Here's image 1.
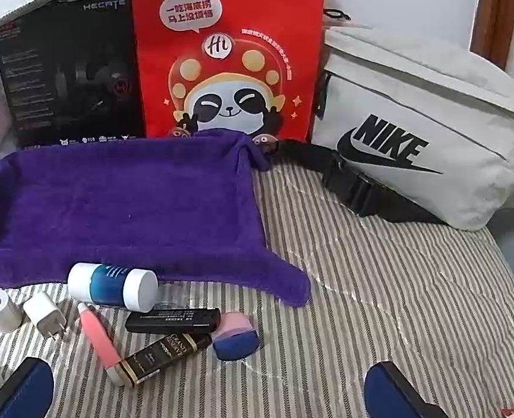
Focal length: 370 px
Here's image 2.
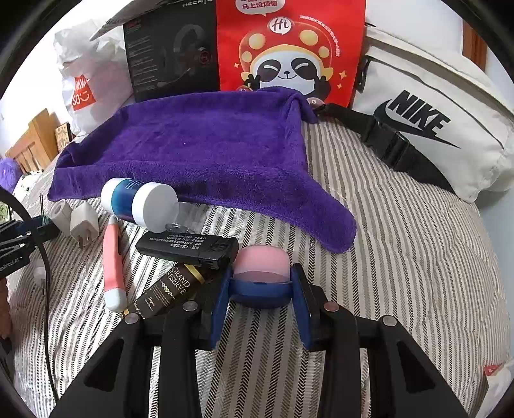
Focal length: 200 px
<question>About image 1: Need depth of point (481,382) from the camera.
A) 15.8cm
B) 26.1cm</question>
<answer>B</answer>
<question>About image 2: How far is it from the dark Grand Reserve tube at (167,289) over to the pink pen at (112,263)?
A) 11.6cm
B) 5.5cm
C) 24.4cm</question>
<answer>B</answer>
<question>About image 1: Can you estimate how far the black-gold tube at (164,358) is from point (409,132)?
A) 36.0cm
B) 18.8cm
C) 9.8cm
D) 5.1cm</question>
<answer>A</answer>
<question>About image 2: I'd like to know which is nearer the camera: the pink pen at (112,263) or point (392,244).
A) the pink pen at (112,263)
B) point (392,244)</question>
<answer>A</answer>
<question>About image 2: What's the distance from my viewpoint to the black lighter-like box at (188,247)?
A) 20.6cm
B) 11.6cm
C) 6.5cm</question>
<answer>B</answer>
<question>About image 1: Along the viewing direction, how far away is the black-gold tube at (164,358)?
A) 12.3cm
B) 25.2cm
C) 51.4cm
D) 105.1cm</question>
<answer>B</answer>
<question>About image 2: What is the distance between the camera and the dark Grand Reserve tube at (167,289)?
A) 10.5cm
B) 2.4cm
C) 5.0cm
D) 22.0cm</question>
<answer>A</answer>
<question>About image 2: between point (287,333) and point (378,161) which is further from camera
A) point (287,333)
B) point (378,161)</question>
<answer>B</answer>
